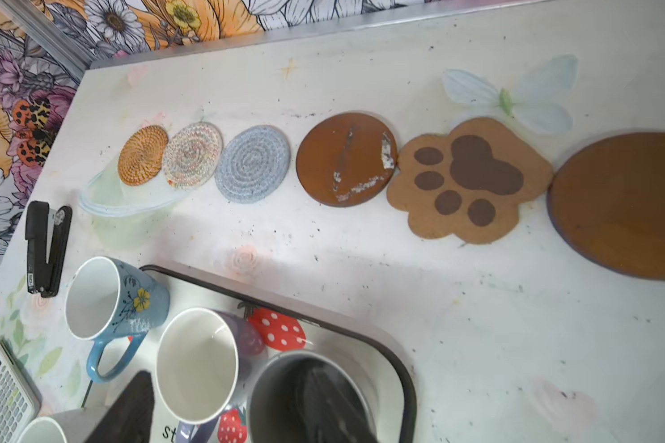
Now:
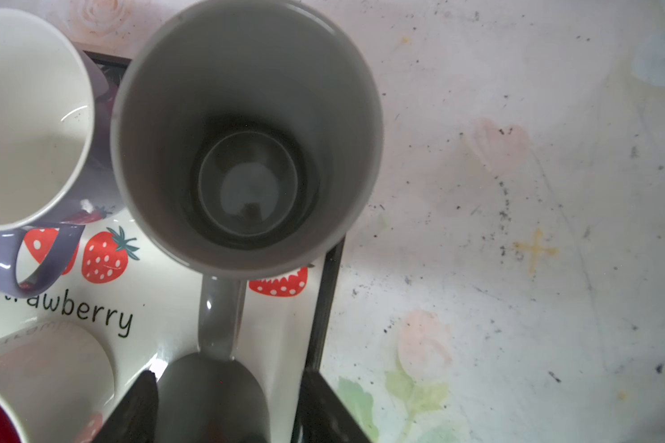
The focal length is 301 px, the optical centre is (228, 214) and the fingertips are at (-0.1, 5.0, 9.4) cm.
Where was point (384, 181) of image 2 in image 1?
[447, 418]
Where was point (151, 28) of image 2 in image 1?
[270, 275]
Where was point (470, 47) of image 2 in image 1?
[516, 311]
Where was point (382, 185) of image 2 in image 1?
[445, 421]
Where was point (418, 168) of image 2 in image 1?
[480, 412]
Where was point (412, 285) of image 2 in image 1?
out of view
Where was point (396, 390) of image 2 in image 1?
out of view
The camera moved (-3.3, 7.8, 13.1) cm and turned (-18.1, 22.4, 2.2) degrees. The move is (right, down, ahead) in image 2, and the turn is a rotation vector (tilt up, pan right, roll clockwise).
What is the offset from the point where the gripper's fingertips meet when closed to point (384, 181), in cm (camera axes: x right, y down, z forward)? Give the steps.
In image 1: (447, 418)
Lens distortion: small, but non-square pixels can throw off triangulation
Depth by eye ≈ 19.8 cm
Right of the camera ≈ 10.3 cm
Down from the camera ≈ -2.0 cm
Offset = (right, down, depth) - fingertips = (10.3, -2.0, 19.8) - (-0.1, 5.0, 9.4) = (10.4, -7.0, 10.4) cm
Between the fingers? no
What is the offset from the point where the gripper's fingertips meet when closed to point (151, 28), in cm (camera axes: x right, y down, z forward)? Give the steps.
In image 1: (270, 275)
Lens distortion: small, but non-square pixels can throw off triangulation
Depth by eye ≈ 21.5 cm
Right of the camera ≈ -5.5 cm
Down from the camera ≈ -12.5 cm
Offset = (right, down, depth) - fingertips = (-5.5, -12.5, 21.5) - (-0.1, 5.0, 9.4) = (-5.4, -17.5, 12.1) cm
Between the fingers? no
